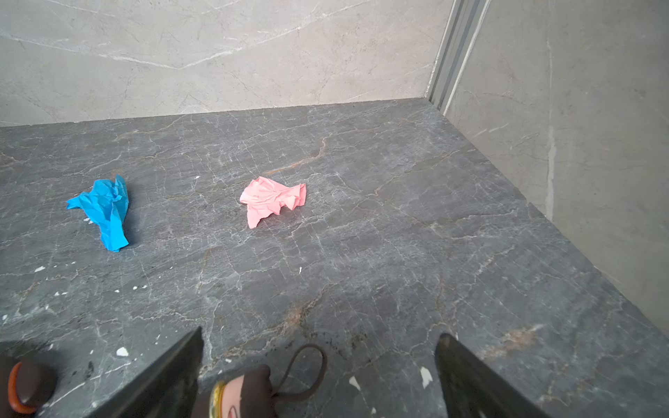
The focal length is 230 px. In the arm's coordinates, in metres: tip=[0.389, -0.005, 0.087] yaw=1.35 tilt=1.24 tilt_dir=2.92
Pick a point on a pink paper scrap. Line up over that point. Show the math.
Pink paper scrap: at (266, 196)
Spot straight below the gripper: (316, 384)
Gap right in the image ≈ -0.053 m
Gap up in the image ≈ 0.150 m
Image right, in the arm's axes = (cos(yaw), sin(yaw)) = (cos(1.35), sin(1.35)) = (0.219, 0.976)
Image up, in the arm's axes = (-sin(yaw), cos(yaw)) = (-0.976, 0.219)
Move = gap right × image right + gap up × image up = -0.053 × (0.219, 0.976) + 0.150 × (-0.976, 0.219) = (-0.158, -0.019) m
New position = tip + move = (0.389, -0.005) + (-0.158, -0.019) = (0.231, -0.024) m
Distance to move = √((-0.158)² + (-0.019)²) = 0.159 m
Already lined up (within 0.02 m)? 0.159 ≥ 0.02, so no
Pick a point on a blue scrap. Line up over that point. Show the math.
Blue scrap: at (103, 203)
Spot straight below the gripper: (316, 384)
Gap right in the image ≈ -0.210 m
Gap up in the image ≈ 0.137 m
Image right, in the arm's axes = (cos(yaw), sin(yaw)) = (cos(1.35), sin(1.35)) = (0.219, 0.976)
Image up, in the arm's axes = (-sin(yaw), cos(yaw)) = (-0.976, 0.219)
Move = gap right × image right + gap up × image up = -0.210 × (0.219, 0.976) + 0.137 × (-0.976, 0.219) = (-0.180, -0.175) m
New position = tip + move = (0.389, -0.005) + (-0.180, -0.175) = (0.209, -0.180) m
Distance to move = √((-0.180)² + (-0.175)²) = 0.251 m
Already lined up (within 0.02 m)? 0.251 ≥ 0.02, so no
